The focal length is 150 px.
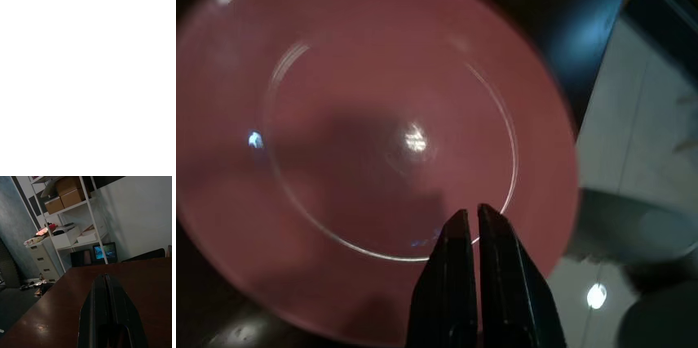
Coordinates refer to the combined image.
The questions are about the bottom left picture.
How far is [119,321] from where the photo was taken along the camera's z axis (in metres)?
0.066

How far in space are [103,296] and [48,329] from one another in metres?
0.350

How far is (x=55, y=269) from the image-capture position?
140.8 cm

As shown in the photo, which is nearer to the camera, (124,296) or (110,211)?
(124,296)

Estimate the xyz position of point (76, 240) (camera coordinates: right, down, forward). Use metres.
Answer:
(-0.088, -0.201, 1.349)

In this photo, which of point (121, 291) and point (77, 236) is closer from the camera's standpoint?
point (121, 291)

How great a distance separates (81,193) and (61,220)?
44.2cm

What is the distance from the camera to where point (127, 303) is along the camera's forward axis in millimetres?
74

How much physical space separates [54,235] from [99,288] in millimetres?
1278

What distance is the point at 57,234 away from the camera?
1303 mm

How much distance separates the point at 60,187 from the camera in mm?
1112

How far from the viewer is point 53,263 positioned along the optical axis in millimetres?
1387

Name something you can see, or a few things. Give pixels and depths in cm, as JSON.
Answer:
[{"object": "shelving", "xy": [88, 203], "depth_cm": 103.2}]

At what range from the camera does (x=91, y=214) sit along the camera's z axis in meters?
1.068

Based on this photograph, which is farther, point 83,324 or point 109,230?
point 109,230

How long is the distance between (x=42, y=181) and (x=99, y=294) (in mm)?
1433

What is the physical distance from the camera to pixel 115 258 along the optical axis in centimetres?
129.2

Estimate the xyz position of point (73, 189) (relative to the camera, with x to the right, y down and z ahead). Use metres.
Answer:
(-0.089, -0.543, 1.070)
